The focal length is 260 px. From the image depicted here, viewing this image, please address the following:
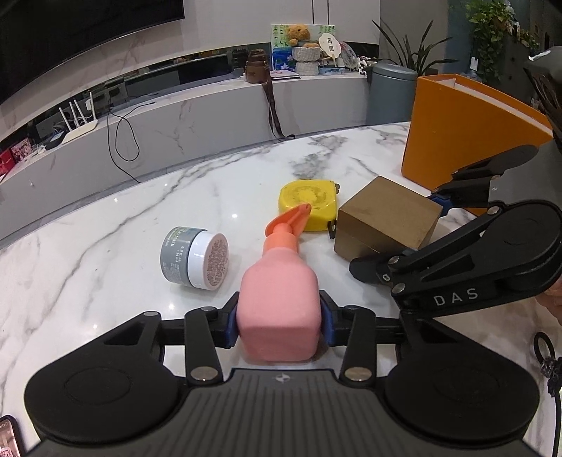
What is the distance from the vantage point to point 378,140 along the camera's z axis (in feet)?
1.112

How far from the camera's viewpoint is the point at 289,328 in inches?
4.26

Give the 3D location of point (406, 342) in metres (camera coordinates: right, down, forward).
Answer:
(0.043, 0.038, 0.079)

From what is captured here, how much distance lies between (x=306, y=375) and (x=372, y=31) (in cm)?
181.8

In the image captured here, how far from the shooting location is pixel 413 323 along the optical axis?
0.279ft

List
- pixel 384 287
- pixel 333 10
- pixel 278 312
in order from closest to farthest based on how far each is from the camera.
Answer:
pixel 278 312 → pixel 384 287 → pixel 333 10

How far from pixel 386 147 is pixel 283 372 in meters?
0.335

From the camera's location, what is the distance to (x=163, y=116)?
95.9cm

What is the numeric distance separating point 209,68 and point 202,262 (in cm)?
135.6

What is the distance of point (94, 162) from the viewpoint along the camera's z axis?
92.9 centimetres

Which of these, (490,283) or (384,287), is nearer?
(490,283)

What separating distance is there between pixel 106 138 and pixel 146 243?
1.027 metres

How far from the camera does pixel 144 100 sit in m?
1.086

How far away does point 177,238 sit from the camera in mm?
159

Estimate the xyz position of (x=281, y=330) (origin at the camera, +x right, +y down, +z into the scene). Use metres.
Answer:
(-0.001, 0.042, 0.109)

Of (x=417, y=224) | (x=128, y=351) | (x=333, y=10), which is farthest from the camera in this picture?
(x=333, y=10)

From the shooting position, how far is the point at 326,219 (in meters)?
0.204

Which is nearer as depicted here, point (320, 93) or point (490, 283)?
point (490, 283)

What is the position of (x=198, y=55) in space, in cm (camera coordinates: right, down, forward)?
(-42.8, -90.5, 105.8)

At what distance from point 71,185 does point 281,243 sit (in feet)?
4.235

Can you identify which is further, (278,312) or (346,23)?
(346,23)

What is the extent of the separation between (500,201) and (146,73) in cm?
143.0

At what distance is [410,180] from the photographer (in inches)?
10.45
